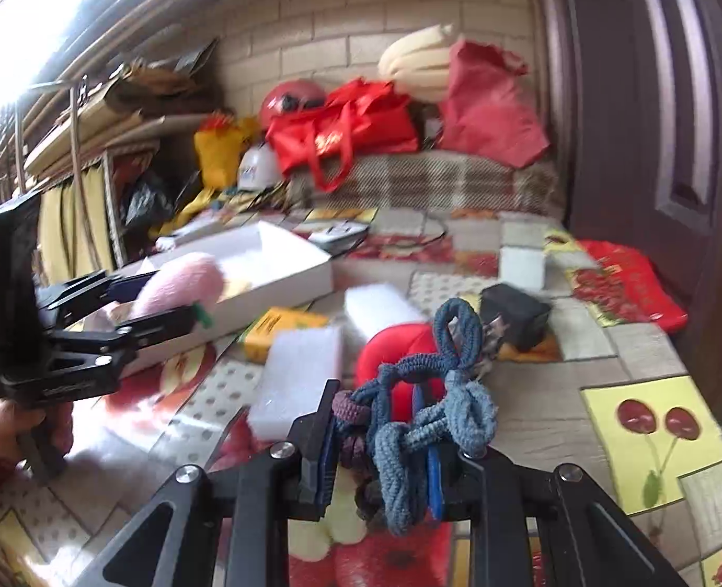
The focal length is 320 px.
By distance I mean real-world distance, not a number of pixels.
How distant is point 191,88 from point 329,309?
1.163 meters

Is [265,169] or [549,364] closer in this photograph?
[549,364]

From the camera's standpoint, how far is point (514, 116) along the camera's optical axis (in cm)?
59.8

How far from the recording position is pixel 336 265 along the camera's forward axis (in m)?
0.453

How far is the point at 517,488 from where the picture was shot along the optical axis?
0.185 feet

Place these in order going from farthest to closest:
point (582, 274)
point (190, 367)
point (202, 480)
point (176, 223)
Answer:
point (176, 223) > point (582, 274) > point (190, 367) > point (202, 480)

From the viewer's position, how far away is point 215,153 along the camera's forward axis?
3.032 ft

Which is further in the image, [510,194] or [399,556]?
[510,194]

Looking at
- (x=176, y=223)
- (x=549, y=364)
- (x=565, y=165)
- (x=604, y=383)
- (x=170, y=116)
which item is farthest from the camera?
(x=176, y=223)

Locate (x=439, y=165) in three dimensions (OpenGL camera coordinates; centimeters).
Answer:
(18.6, 31.1, -72.3)

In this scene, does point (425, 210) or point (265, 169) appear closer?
point (425, 210)

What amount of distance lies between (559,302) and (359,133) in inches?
24.03

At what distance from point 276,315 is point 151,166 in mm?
1196

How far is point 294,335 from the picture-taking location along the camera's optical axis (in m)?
0.230

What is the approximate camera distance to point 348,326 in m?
0.315

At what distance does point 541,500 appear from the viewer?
0.186 ft

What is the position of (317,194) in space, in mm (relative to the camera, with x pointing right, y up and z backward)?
(-121, 270, -848)

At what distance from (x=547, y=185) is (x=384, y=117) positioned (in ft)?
1.411

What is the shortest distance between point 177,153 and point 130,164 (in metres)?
0.274

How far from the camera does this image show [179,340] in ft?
0.911

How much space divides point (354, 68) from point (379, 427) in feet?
3.930

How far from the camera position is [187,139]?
3.885ft

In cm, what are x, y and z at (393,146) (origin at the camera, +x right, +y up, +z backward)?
(7.9, 37.7, -76.5)
